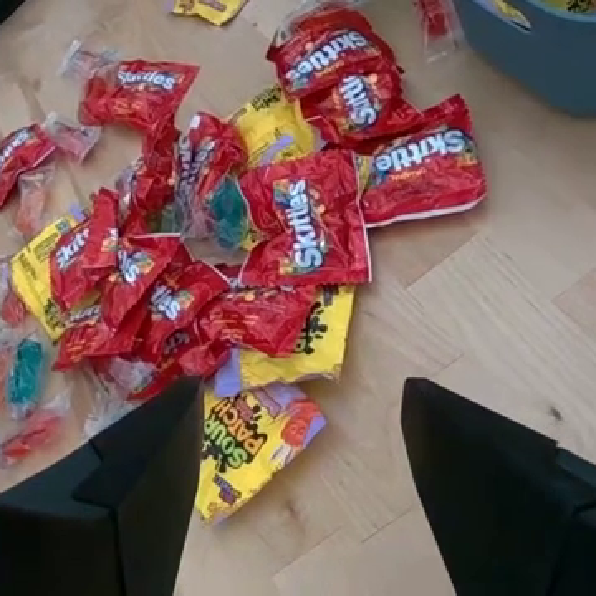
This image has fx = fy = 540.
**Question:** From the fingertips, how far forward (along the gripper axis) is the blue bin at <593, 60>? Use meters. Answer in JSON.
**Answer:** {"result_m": 0.162}

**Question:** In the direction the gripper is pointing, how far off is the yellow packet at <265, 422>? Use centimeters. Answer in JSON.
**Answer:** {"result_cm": 14.0}

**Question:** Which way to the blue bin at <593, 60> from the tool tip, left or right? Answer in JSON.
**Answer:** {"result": "right"}

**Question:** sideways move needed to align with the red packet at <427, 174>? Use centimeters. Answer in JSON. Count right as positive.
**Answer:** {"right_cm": 8.3}

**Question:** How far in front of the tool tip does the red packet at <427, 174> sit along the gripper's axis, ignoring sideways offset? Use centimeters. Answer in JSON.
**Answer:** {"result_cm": 20.5}

